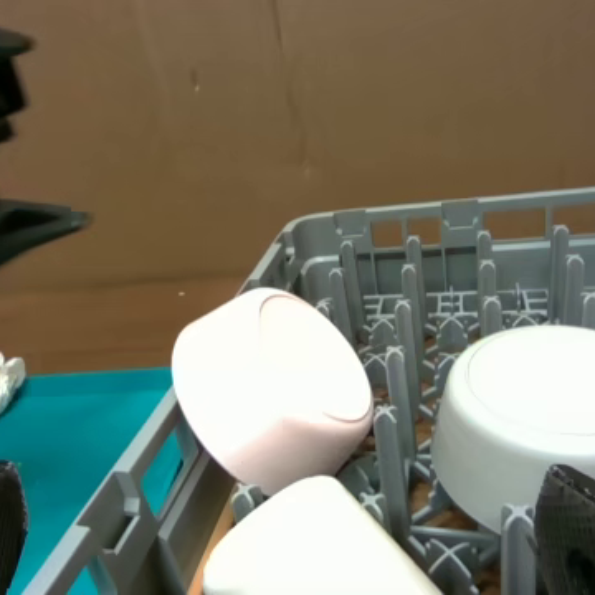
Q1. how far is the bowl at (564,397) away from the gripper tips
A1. 179 millimetres

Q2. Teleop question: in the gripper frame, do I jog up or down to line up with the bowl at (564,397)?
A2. down

